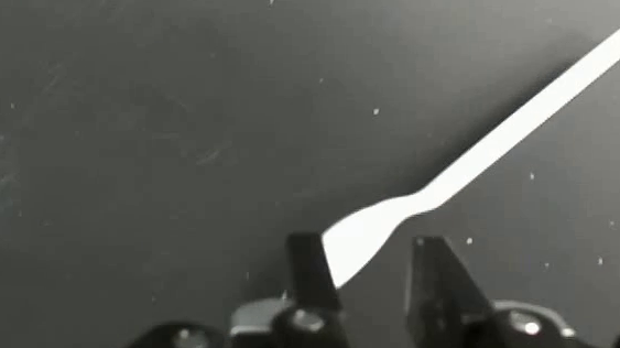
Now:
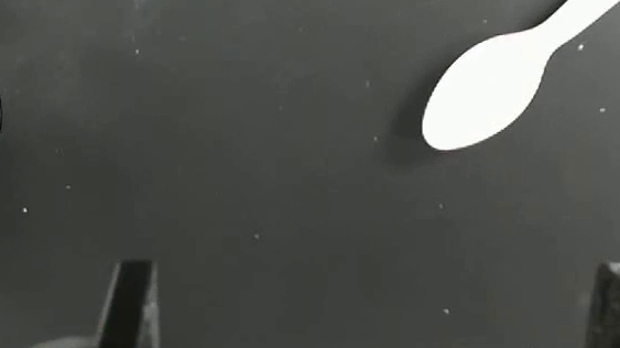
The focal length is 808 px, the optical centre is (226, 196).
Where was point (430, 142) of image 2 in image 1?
hidden
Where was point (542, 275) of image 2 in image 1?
out of view
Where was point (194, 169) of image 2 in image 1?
out of view
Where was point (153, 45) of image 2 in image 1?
[13, 228]
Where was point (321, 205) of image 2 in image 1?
out of view
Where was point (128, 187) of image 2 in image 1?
out of view
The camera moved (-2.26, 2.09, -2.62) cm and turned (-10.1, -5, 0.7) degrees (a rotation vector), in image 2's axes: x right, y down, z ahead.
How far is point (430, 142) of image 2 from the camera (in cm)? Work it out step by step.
Same point in image 1: hidden, so can't triangulate
Depth ≈ 31.8 cm
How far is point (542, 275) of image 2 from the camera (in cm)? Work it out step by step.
Same point in image 1: out of view, so can't triangulate
Depth ≈ 32.8 cm
